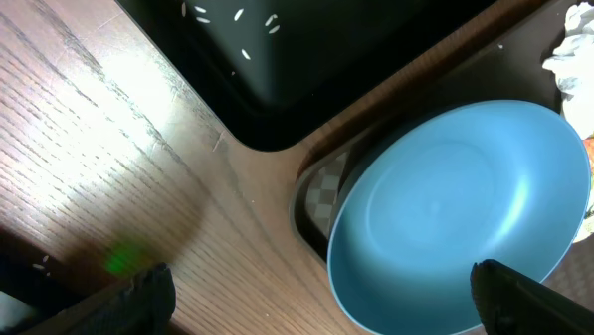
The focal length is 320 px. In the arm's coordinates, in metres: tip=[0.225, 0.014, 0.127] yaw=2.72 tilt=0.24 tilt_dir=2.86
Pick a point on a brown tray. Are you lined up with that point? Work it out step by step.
Brown tray: at (502, 74)
Going straight down, the gripper lands at: (276, 151)
Offset right in the picture ≈ 0.170 m
Offset up in the picture ≈ 0.034 m
Picture right, in the arm's axes = (cos(yaw), sin(yaw)) = (cos(2.72), sin(2.72)) = (-0.912, 0.409)
Picture up, in the arm's axes = (-sin(yaw), cos(yaw)) = (-0.409, -0.912)
Move = offset right * picture right + offset up * picture up = 0.170 * (-0.912, 0.409) + 0.034 * (-0.409, -0.912) = (-0.169, 0.039) m
Target = tip + move = (0.225, 0.014) + (-0.169, 0.039) = (0.056, 0.053) m
Distance to move = sqrt((-0.169)^2 + 0.039^2) = 0.173 m
Lined up (within 0.02 m)? 0.173 >= 0.02, so no
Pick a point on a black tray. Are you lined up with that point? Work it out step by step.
Black tray: at (356, 29)
Going straight down, the gripper lands at: (276, 151)
Offset right in the picture ≈ 0.056 m
Offset up in the picture ≈ 0.063 m
Picture right, in the arm's axes = (cos(yaw), sin(yaw)) = (cos(2.72), sin(2.72)) = (-0.912, 0.409)
Picture up, in the arm's axes = (-sin(yaw), cos(yaw)) = (-0.409, -0.912)
Move = offset right * picture right + offset up * picture up = 0.056 * (-0.912, 0.409) + 0.063 * (-0.409, -0.912) = (-0.077, -0.035) m
Target = tip + move = (0.225, 0.014) + (-0.077, -0.035) = (0.148, -0.021) m
Distance to move = sqrt((-0.077)^2 + (-0.035)^2) = 0.085 m
Lined up (within 0.02 m)? 0.085 >= 0.02, so no
